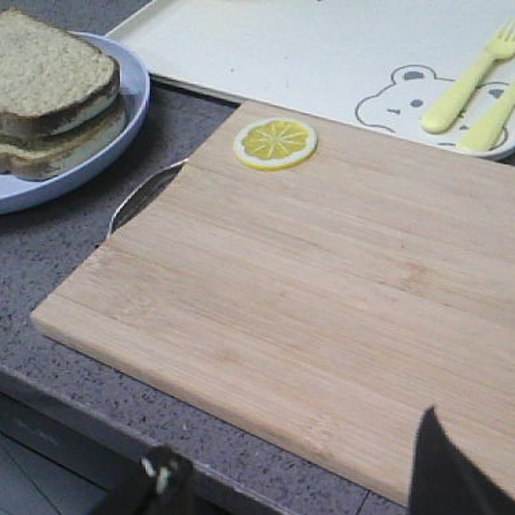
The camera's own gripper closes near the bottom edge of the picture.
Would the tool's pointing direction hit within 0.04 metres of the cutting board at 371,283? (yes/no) No.
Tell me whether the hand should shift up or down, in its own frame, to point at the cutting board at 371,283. Down.
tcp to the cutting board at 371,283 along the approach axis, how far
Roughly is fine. About 0.26 metres.
